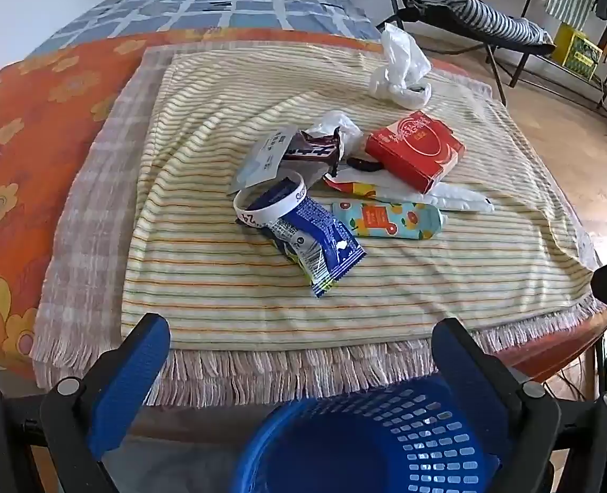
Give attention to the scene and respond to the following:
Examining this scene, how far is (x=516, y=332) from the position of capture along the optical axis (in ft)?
0.84

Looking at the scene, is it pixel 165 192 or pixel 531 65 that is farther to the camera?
pixel 531 65

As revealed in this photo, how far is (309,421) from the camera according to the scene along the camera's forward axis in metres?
0.45

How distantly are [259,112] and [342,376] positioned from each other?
0.975ft

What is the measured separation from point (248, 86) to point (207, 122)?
0.10 meters

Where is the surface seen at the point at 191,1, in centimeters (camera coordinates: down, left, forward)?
(-75.2, 34.6, 75.8)

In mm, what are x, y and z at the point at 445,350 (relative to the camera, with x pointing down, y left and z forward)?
(35, -47, 98)

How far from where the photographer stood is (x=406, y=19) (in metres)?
0.99

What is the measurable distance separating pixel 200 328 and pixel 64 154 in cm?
28.5

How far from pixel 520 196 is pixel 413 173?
0.19 meters

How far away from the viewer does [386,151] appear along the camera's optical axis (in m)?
0.30

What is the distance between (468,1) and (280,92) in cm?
88.7

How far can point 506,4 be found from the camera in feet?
4.23

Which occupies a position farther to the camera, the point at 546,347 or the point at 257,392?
the point at 546,347

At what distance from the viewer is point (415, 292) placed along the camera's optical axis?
0.854 ft

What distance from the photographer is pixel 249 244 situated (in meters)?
0.26

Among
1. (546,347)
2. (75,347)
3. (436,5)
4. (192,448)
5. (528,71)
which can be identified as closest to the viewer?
(75,347)

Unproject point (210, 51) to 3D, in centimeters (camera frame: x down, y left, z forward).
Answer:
(-30.4, 14.5, 43.4)

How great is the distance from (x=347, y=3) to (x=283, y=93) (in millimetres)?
788

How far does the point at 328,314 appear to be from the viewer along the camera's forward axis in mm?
240

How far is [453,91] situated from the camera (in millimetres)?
490

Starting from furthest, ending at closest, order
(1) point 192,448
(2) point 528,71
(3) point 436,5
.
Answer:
(2) point 528,71 → (3) point 436,5 → (1) point 192,448

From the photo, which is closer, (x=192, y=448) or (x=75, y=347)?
(x=75, y=347)
